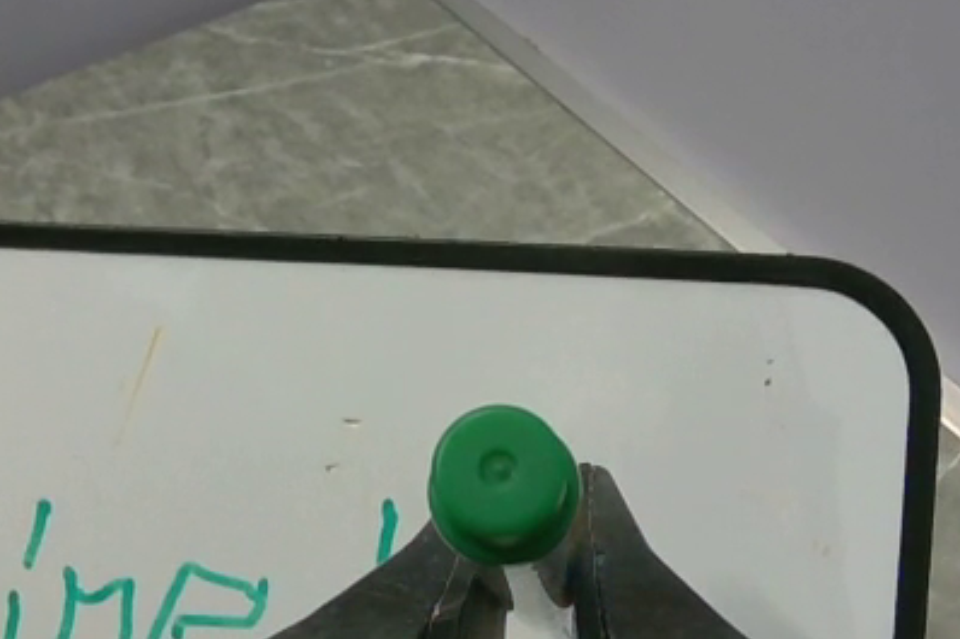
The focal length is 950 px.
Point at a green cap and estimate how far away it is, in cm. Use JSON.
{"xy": [500, 473], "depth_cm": 9.5}
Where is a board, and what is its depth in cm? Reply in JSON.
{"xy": [66, 437], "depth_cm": 20.4}
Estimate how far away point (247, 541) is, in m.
0.198
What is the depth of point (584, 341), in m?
0.189
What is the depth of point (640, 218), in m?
0.486
